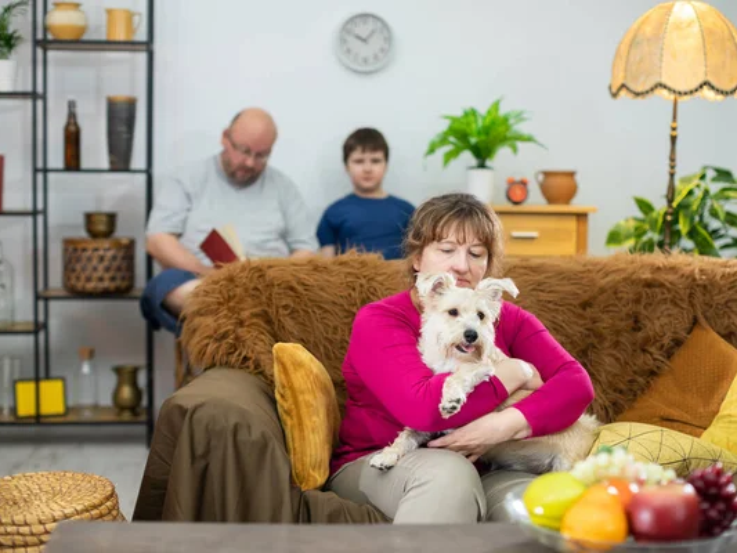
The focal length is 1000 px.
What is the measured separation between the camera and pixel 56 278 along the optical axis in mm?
4802

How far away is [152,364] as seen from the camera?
4.62m

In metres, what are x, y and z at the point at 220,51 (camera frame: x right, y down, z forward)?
(-0.71, -1.08, 4.80)

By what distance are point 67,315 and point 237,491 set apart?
302 centimetres

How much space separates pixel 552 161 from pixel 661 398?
2.54 metres

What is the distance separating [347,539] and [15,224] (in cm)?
381

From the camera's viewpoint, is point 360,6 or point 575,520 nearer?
point 575,520

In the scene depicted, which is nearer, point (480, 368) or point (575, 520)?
point (575, 520)

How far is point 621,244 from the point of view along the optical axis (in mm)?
4334

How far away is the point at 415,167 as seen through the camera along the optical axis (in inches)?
195

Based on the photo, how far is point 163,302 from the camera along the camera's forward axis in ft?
13.1

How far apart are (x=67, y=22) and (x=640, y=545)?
3818 mm

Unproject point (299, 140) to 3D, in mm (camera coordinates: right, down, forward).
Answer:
(-336, -661, 4874)

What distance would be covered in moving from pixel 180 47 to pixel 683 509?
13.2 ft

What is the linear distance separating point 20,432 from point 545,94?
9.77ft

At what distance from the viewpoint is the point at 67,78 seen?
4.74 metres

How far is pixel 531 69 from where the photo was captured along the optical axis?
16.3 ft

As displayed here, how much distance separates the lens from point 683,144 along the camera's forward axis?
5097 mm

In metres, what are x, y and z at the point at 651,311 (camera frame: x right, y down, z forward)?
(0.77, 0.10, 2.72)

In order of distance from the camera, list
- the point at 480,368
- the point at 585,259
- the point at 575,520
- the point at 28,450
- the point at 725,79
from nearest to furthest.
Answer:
the point at 575,520
the point at 480,368
the point at 585,259
the point at 725,79
the point at 28,450

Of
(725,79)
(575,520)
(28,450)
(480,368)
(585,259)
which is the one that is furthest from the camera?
(28,450)

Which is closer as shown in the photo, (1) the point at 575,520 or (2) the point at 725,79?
(1) the point at 575,520

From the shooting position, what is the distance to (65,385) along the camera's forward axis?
463cm
